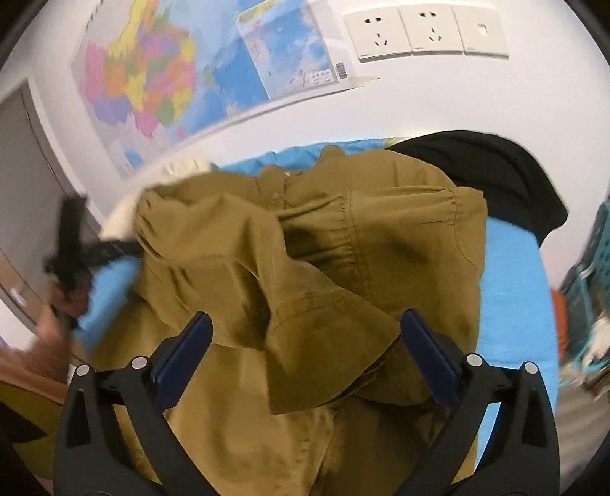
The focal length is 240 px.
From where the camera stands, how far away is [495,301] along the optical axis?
0.172 m

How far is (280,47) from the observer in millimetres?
321

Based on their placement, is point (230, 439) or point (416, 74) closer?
point (230, 439)

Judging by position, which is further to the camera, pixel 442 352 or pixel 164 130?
pixel 164 130

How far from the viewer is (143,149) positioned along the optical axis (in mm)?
586

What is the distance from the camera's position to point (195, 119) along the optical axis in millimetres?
475

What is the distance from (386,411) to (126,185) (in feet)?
3.643

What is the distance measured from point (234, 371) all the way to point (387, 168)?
294 millimetres

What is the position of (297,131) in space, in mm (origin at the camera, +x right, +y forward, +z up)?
(-16, 457, 241)

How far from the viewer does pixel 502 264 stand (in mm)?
193

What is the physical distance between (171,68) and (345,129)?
0.444m

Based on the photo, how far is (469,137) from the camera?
10.19 inches

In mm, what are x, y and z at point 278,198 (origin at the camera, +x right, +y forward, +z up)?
(-39, 343, 70)

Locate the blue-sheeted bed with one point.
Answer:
(511, 290)

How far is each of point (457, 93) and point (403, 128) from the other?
0.131m

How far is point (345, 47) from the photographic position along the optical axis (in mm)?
295

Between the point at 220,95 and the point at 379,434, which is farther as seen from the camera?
the point at 220,95

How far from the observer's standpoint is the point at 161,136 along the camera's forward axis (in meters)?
0.532
